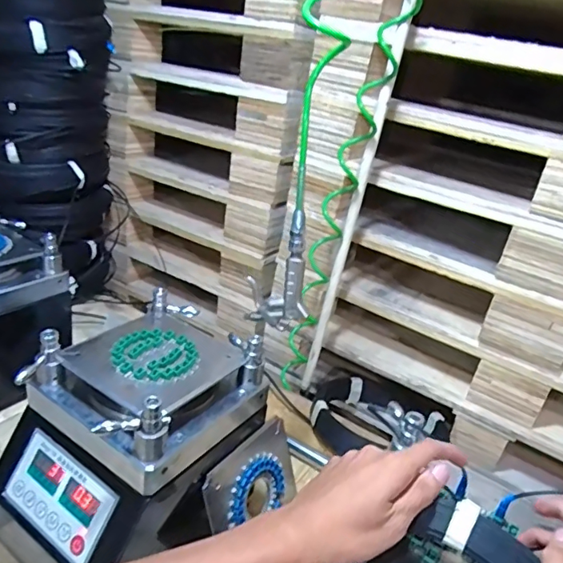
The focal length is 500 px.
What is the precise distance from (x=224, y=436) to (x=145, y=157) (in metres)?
0.947

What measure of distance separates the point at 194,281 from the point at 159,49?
597 mm

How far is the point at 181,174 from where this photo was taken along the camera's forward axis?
3.995 feet

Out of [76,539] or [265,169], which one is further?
[265,169]

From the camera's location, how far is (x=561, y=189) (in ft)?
2.523

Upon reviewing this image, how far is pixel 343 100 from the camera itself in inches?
36.94

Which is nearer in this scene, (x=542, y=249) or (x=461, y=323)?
(x=542, y=249)

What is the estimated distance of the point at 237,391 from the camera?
63.8 centimetres

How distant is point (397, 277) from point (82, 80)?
2.794 ft

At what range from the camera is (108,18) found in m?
1.126

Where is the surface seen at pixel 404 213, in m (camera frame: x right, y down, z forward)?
(0.286, -0.157, 1.158)

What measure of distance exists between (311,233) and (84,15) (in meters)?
0.688

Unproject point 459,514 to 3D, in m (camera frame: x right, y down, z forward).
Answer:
(0.140, 0.183, 0.390)

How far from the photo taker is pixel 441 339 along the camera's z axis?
0.952 m

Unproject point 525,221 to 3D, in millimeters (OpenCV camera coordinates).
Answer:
(405, -100, 827)

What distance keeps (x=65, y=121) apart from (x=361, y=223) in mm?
682

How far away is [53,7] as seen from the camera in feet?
3.411

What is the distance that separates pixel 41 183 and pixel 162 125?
29.9cm

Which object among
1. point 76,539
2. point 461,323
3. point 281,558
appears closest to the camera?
point 281,558

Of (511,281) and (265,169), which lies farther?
(265,169)

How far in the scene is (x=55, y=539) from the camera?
55.2cm

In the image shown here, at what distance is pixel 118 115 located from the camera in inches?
49.89

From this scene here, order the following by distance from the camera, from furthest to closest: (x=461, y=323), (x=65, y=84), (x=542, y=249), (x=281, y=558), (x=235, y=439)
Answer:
(x=65, y=84)
(x=461, y=323)
(x=542, y=249)
(x=235, y=439)
(x=281, y=558)
